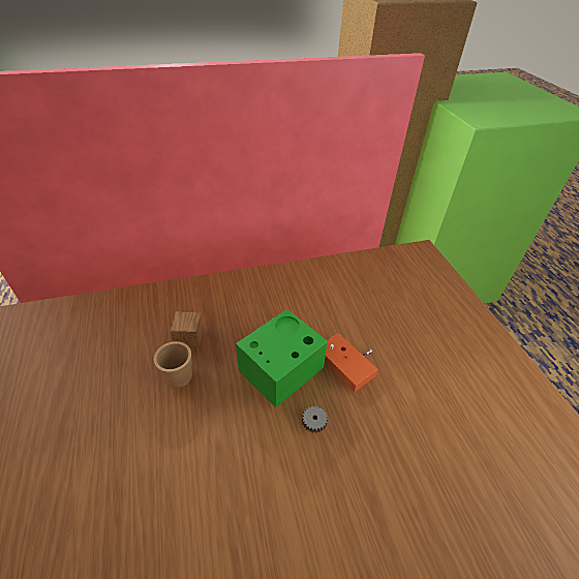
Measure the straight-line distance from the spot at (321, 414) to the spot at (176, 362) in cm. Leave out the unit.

26.2

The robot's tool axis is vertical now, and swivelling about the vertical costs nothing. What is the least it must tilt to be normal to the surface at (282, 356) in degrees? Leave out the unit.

0

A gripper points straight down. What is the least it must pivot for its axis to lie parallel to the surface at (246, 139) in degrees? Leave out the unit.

0

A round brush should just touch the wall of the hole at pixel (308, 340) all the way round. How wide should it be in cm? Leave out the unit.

1.8

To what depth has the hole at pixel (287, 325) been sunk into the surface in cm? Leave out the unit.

0.4

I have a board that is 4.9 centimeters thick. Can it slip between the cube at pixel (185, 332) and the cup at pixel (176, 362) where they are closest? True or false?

false

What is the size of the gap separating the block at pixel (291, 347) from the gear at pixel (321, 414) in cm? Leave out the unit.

3.9

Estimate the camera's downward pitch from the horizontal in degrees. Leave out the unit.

44

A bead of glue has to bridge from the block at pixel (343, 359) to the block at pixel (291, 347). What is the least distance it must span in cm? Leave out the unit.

0.9

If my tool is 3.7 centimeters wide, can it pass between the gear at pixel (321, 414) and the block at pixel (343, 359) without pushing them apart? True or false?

true

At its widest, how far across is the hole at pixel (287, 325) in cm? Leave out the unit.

4.1

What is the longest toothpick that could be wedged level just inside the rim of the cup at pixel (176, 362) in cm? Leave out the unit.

5.1

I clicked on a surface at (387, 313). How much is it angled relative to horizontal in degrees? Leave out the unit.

0

